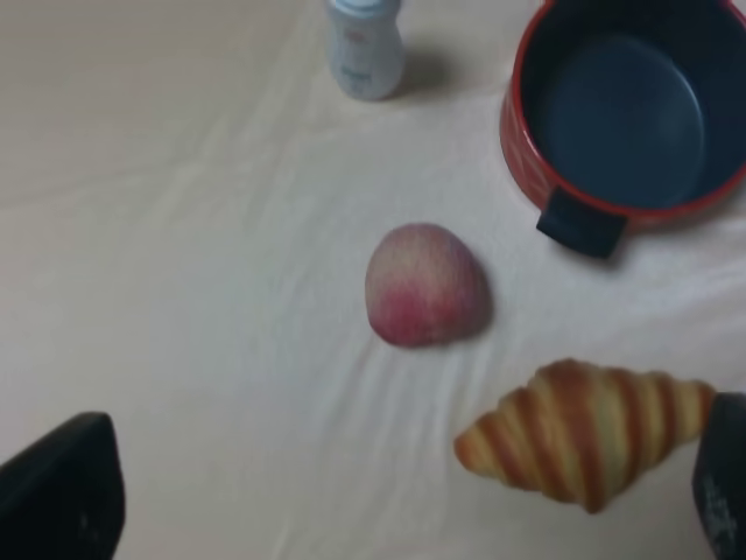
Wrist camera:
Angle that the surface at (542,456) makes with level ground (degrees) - 29 deg
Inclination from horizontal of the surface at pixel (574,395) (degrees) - 25 deg
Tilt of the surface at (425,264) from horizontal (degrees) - 13 deg
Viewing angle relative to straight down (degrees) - 9 deg
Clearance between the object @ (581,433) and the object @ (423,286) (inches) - 1.6 inches
